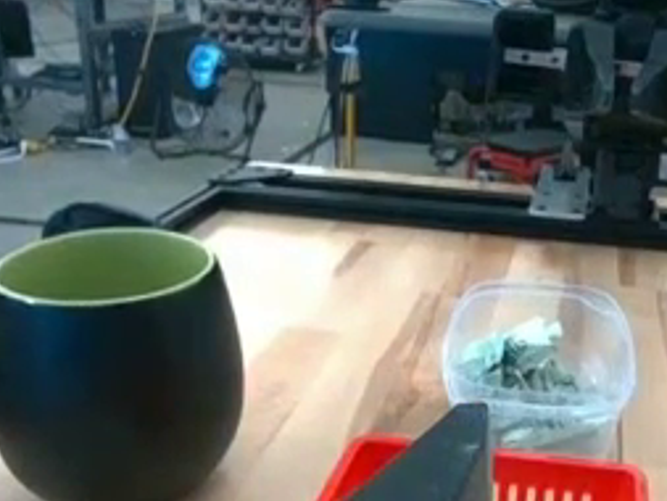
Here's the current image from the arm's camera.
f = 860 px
Operator: Identify whichever of the spot at <209, 154> and the spot at <657, 283> lies farther from the camera.
A: the spot at <657, 283> B: the spot at <209, 154>
Robot: B
Operator: Is the spot at <151, 72> or is the spot at <660, 299> the farther one from the camera?
A: the spot at <660, 299> B: the spot at <151, 72>
Robot: B
Operator: Does the spot at <394, 209> lie beyond 70 inches of the camera?
A: Yes B: No
Robot: B
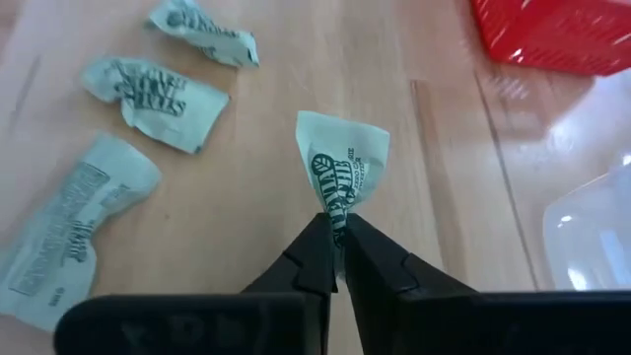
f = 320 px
Operator: Identify whichever of the spot at <319, 293> and the spot at <519, 288> lies farther from the camera.
A: the spot at <519, 288> B: the spot at <319, 293>
Robot: A
Operator: Is the spot at <570, 178> or is the spot at <98, 163> the farther one from the camera?
A: the spot at <98, 163> B: the spot at <570, 178>
Robot: B
Operator: Does the spot at <582, 251> lie beyond 2 inches of the camera?
A: Yes B: No
Robot: A
